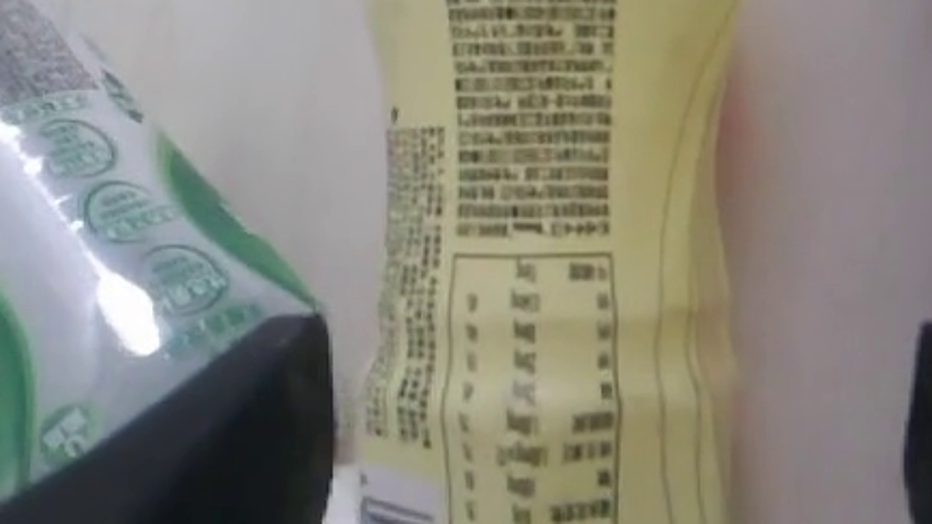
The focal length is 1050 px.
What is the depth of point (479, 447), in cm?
15.1
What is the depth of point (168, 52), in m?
0.254
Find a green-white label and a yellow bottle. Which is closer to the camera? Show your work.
Green-white label: pixel (67, 230), depth ~ 18.3 cm
Yellow bottle: pixel (563, 252), depth ~ 15.4 cm
Comparison: 15.4 < 18.3
Closer: yellow bottle
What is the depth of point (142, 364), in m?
0.176
